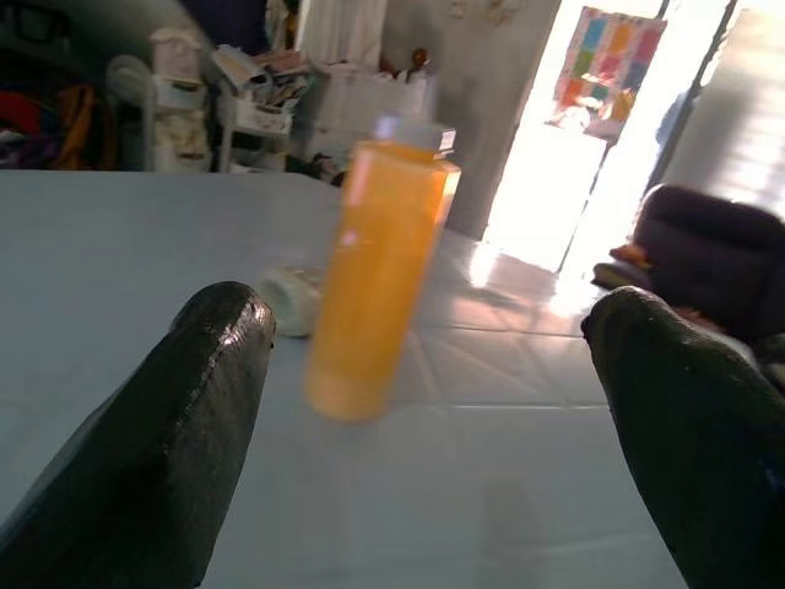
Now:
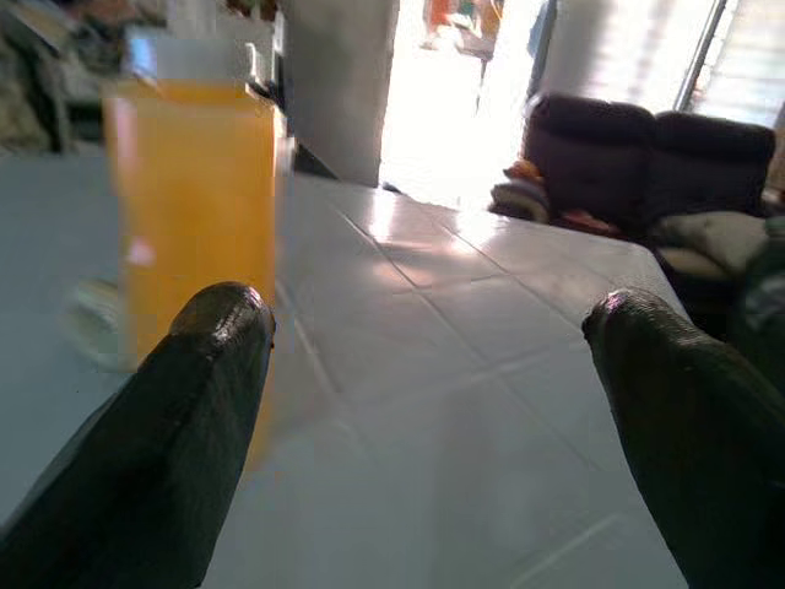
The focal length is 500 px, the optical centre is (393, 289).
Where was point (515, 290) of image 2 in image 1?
hidden
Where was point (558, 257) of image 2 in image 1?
hidden
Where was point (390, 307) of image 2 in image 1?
[487, 339]
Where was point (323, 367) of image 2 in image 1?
[427, 369]
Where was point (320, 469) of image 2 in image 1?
[419, 435]
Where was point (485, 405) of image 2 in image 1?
[556, 429]
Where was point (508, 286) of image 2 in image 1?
hidden
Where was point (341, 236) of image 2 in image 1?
[451, 276]
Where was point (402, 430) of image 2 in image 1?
[485, 427]
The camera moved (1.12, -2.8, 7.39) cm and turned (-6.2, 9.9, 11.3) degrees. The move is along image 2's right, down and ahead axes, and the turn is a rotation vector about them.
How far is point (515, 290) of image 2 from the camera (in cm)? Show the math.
In image 1: hidden, so can't triangulate
Estimated depth ≈ 46.7 cm
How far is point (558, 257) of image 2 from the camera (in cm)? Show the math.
In image 1: hidden, so can't triangulate
Estimated depth ≈ 58.0 cm
